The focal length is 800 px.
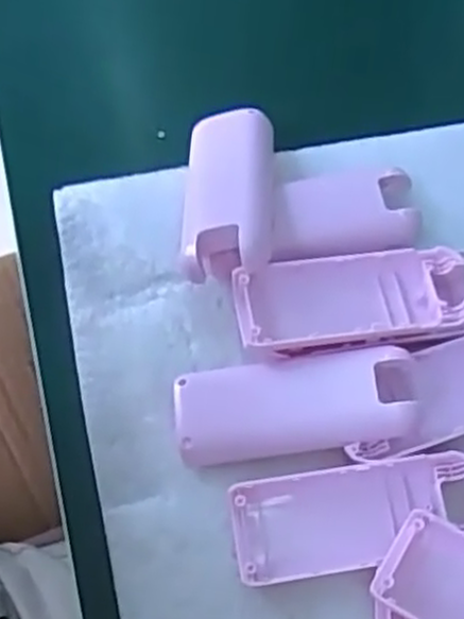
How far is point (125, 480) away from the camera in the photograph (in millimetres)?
349

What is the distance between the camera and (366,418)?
13.28 inches

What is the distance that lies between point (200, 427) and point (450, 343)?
0.119m

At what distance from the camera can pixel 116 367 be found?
1.232 ft

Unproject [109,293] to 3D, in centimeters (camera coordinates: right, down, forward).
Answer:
(-5.8, -0.6, 39.7)

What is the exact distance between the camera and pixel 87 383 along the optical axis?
373mm

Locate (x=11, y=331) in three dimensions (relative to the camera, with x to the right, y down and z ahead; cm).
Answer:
(-14.0, 1.7, 53.1)

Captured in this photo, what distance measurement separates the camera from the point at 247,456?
34.5cm

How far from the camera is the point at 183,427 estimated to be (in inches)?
13.82

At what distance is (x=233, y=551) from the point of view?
12.89 inches

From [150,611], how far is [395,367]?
0.480ft

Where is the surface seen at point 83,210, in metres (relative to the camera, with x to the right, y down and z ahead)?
(-0.073, -0.046, 0.422)

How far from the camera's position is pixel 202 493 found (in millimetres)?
342

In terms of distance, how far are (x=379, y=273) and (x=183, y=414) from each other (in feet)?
0.368

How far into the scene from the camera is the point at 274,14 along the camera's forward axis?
75.5cm

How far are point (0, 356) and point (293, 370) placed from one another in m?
0.255

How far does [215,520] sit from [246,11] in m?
0.540

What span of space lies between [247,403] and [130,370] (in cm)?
6.0
